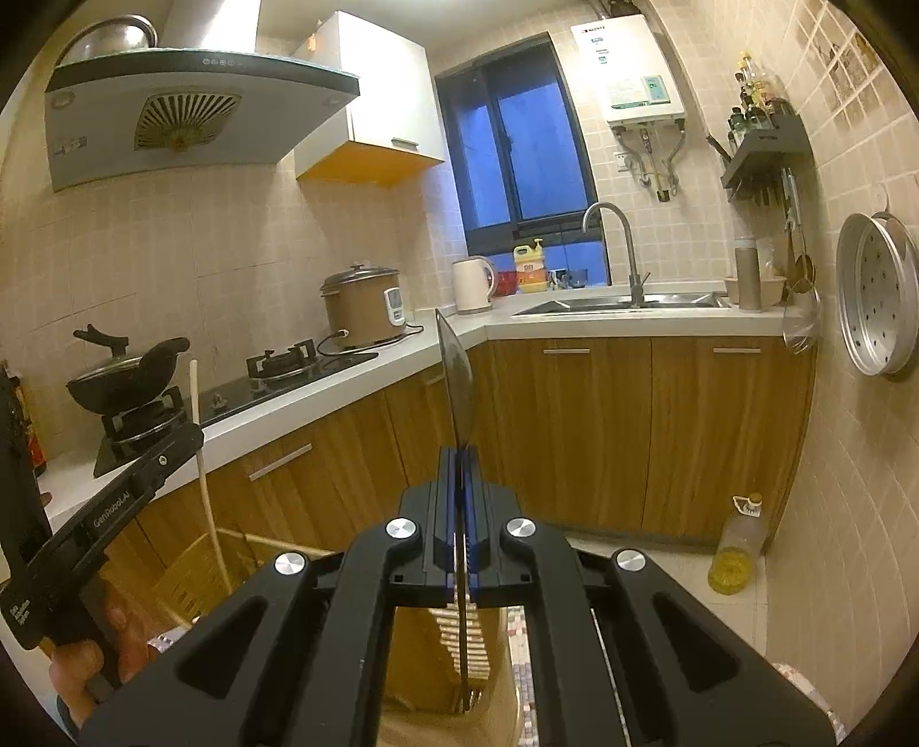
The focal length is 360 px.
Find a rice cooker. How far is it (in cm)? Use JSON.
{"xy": [362, 310], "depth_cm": 106.1}
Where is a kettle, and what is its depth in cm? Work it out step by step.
Location: (472, 284)
Opposite edges: (452, 287), (497, 281)
Span in the image = √((497 - 452)² + (287 - 281)²) = 45 px
Physical span ≈ 19.9 cm
Depth = focal length · physical span / span in the image = 360 · 19.9 / 45 = 159.2 cm
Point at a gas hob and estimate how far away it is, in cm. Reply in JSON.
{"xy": [282, 362], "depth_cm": 85.5}
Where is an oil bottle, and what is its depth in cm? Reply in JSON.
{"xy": [738, 546], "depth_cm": 70.5}
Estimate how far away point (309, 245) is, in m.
1.212
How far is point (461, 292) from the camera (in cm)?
152.3
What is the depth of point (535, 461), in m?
1.191
